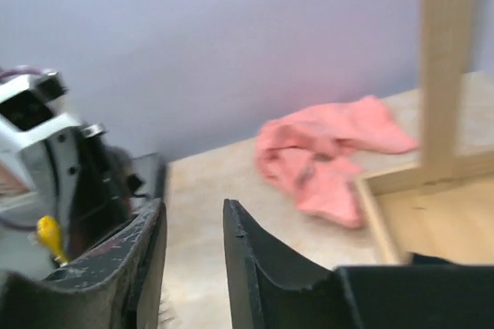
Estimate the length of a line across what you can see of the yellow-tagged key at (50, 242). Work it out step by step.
Real size ~ 3.1 cm
Edges: (44, 217), (55, 258)
Size in the image = sqrt((55 - 44)**2 + (258 - 217)**2) = 42 px
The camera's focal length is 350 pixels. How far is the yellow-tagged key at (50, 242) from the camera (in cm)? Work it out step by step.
Depth = focal length * real size / size in the image = 350 * 3.1 / 42 = 25.8 cm
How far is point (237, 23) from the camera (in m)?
0.72
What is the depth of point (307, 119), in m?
0.68
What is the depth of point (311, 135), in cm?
66.7
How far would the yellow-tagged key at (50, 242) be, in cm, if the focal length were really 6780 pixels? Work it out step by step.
Depth = focal length * real size / size in the image = 6780 * 3.1 / 42 = 500.4 cm
